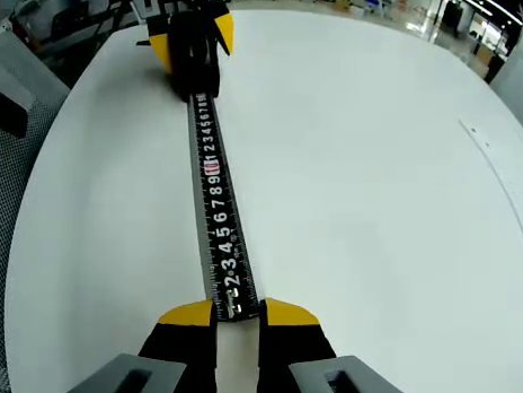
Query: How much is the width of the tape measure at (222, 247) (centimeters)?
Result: About 2.6 cm.
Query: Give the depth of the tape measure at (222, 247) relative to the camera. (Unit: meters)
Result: About 0.136 m.
